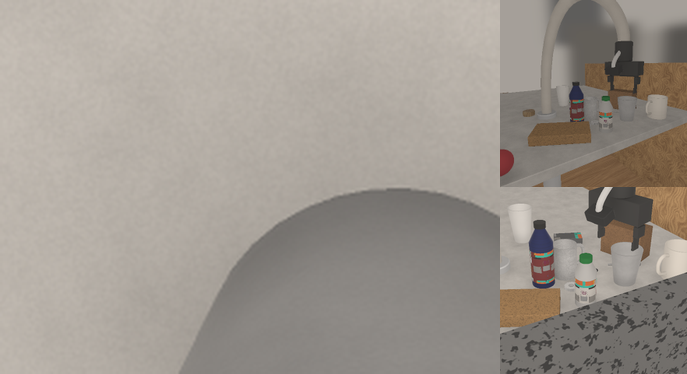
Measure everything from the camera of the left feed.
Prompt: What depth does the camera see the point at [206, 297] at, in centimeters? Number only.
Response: 23.5

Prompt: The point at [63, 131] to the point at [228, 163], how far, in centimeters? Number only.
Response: 2.5

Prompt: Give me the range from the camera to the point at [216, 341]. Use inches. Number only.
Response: 7.6

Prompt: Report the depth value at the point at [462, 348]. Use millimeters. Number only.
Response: 163

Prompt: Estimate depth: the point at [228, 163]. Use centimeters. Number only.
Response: 22.6

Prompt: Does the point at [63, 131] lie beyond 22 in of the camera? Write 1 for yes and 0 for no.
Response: 0

